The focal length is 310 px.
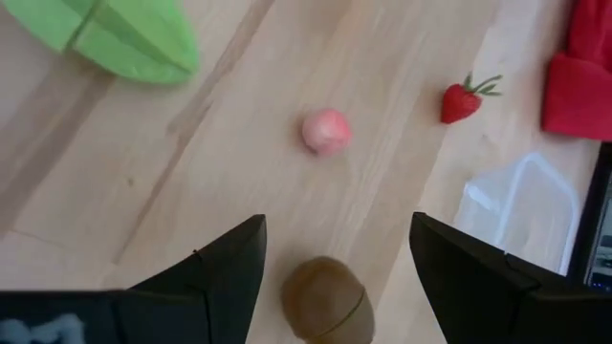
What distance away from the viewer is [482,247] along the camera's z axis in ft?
0.252

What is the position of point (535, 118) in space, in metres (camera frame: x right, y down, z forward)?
(0.271, -0.066, 0.362)

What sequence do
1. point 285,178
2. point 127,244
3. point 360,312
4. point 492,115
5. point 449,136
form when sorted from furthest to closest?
point 492,115, point 449,136, point 285,178, point 360,312, point 127,244

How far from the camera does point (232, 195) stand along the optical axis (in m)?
0.190

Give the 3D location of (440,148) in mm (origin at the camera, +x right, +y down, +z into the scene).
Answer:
(123, -23, 282)

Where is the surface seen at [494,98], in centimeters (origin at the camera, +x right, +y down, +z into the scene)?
(19.8, -7.9, 32.2)

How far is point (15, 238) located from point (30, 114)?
5.8cm

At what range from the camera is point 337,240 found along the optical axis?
229 millimetres

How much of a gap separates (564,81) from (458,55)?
0.530ft

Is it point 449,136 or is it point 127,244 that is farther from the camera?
point 449,136

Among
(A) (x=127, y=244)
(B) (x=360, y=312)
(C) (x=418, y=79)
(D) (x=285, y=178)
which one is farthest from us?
(C) (x=418, y=79)

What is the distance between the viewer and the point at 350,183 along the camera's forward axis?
0.766ft

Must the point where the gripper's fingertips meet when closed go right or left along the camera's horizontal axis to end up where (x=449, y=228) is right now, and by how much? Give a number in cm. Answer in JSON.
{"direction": "right", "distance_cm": 3.2}

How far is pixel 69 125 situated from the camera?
0.492 feet

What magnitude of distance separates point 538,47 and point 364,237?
32.6 centimetres

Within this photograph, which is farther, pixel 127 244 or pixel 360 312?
pixel 360 312

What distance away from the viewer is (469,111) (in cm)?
26.4

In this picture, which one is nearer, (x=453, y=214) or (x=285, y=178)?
(x=285, y=178)

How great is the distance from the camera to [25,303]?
0.035 metres

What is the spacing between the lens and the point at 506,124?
332 millimetres

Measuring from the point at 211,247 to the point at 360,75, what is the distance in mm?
195

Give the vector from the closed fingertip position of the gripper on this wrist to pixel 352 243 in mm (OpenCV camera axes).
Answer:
(25, 34, 127)

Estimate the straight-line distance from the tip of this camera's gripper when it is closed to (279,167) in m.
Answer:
0.103

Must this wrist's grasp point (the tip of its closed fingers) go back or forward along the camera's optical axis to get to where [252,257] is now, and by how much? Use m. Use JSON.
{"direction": "back", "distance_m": 0.023}

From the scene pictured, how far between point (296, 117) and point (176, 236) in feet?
0.348

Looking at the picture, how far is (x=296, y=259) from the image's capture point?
0.700ft

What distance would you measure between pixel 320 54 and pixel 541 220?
13.74 inches
